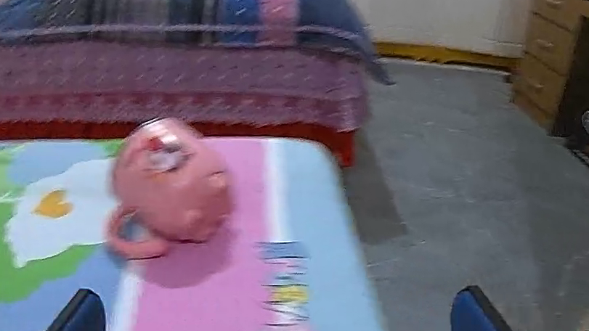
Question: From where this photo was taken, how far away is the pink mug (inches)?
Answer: 11.5 inches.

